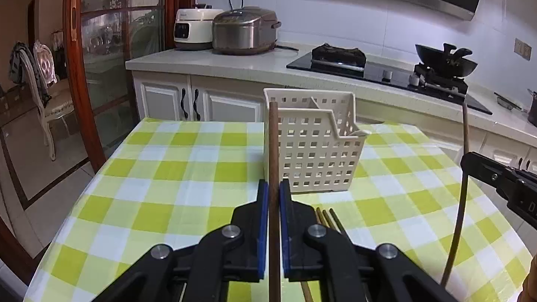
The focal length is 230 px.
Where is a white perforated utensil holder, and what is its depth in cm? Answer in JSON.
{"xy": [321, 141], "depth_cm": 31.2}
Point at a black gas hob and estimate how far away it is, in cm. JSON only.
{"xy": [433, 91], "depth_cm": 68.2}
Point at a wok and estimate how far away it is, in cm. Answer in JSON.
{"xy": [447, 64], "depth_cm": 65.7}
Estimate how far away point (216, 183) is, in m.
0.367
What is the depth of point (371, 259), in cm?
6.4
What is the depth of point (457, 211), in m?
0.307
